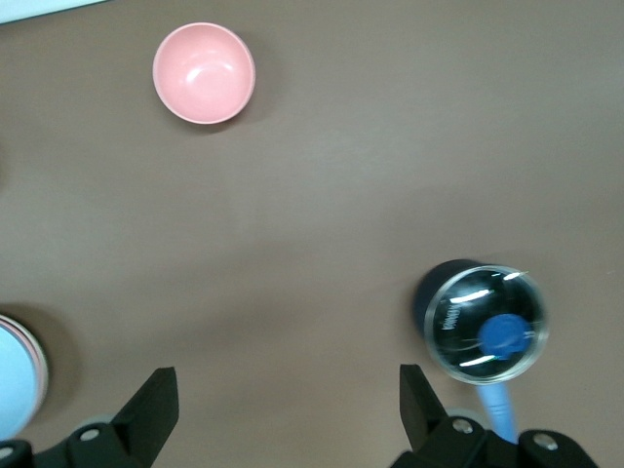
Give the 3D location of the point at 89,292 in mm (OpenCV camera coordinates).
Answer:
(-352, 90, 585)

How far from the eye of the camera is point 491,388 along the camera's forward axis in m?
0.563

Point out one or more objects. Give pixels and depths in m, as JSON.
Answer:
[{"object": "blue plate", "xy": [15, 395], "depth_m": 0.543}]

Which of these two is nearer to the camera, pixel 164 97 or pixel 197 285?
pixel 164 97

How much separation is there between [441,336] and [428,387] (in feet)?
1.431

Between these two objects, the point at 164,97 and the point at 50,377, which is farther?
the point at 50,377

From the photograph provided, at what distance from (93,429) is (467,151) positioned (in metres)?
0.599

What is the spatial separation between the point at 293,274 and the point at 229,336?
0.471 feet

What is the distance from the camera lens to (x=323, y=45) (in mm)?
566

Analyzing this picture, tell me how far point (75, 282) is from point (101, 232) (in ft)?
0.293

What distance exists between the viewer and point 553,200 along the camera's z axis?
1.968 feet

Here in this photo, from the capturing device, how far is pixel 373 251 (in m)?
0.596

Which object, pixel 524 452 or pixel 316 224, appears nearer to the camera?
pixel 524 452

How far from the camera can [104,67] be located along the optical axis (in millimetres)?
557

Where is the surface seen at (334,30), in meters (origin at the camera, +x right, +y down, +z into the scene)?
(0.031, -0.309, 0.565)

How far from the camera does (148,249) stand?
0.583 meters

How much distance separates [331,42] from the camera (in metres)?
0.566

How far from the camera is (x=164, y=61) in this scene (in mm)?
529
